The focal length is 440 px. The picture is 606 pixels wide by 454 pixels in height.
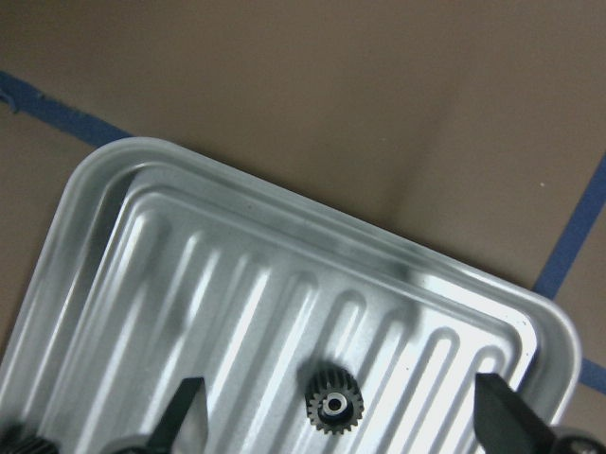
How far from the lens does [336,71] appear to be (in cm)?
16.3

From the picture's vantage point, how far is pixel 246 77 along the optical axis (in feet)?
0.532

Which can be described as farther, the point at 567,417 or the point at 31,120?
the point at 567,417

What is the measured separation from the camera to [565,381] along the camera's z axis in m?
0.171

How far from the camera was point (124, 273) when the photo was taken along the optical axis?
0.166 metres

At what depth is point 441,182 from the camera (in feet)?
0.555

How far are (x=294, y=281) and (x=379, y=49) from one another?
92 millimetres

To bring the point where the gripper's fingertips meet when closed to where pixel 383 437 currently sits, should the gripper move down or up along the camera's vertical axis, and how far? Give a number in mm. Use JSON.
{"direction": "down", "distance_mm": 27}

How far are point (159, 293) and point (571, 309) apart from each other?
163 millimetres

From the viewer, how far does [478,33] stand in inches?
6.45

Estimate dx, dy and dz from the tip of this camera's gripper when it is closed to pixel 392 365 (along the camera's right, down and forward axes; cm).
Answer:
(2.3, -0.3, 1.4)

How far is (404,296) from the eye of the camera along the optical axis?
171 mm

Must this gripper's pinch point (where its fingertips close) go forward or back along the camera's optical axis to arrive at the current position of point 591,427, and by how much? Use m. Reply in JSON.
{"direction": "forward", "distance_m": 0.024}

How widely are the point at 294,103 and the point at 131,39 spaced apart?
0.208 feet

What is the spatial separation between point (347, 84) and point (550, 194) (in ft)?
0.294

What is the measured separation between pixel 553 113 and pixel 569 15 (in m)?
0.036

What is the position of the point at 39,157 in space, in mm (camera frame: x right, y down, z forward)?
(-98, -26, 162)

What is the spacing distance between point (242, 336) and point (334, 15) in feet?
0.410

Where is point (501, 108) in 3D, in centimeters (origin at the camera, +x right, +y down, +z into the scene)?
(7.5, -4.5, 16.7)

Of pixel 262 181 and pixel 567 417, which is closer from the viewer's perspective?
pixel 262 181

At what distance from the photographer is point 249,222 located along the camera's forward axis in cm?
16.6

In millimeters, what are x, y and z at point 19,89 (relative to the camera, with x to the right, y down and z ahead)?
(-104, -50, 159)

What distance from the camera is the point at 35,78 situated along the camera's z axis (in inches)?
6.27

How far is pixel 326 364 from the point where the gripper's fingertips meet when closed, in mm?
13
